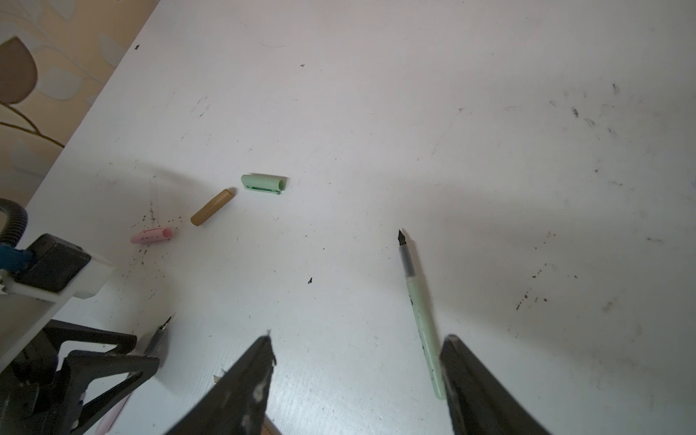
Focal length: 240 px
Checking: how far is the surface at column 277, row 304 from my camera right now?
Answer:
24.4 cm.
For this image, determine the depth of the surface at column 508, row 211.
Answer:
21.0 cm.
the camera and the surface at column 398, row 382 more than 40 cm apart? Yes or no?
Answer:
No.
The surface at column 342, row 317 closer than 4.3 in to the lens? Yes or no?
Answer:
No.
